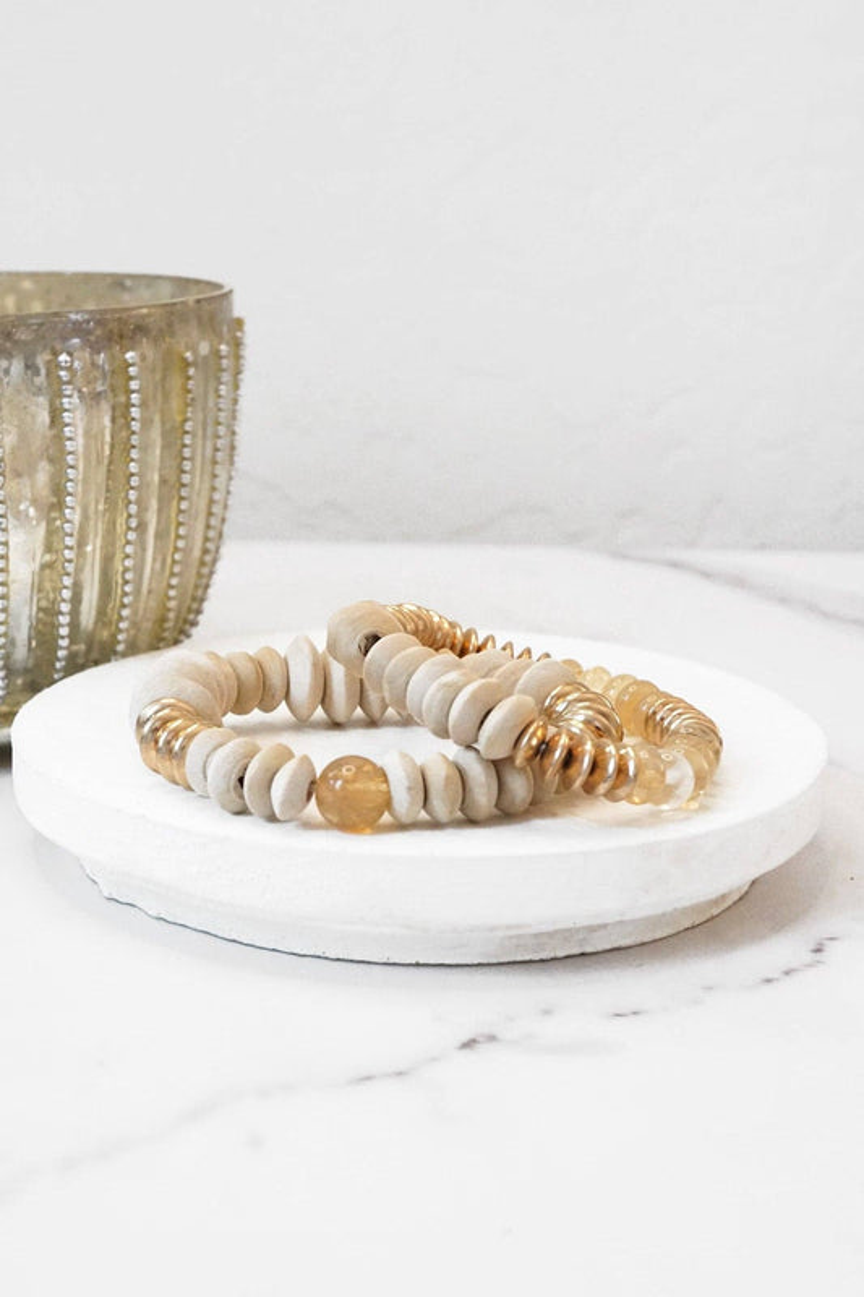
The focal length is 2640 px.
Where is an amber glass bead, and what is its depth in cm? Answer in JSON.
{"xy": [352, 793], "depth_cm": 39.8}
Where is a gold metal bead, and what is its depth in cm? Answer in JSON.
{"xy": [582, 710], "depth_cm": 41.5}
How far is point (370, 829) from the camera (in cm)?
40.0
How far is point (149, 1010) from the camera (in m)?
0.385
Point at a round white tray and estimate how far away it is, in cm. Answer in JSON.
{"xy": [422, 868], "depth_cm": 38.6}
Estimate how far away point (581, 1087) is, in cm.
36.7
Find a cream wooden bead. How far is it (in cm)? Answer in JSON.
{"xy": [179, 691], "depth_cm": 42.9}
